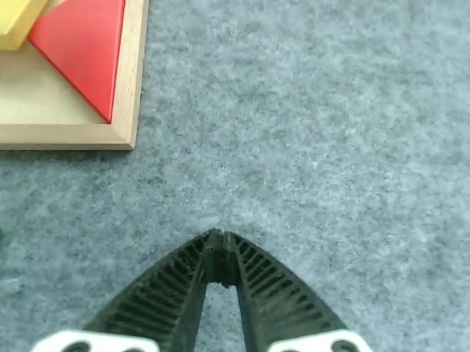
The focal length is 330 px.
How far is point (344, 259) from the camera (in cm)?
14.5
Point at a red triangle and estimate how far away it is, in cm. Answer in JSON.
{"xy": [77, 34], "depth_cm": 16.3}
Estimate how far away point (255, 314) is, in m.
0.084
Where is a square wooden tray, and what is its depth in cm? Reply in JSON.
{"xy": [45, 115], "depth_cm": 16.0}
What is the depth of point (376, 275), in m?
0.143
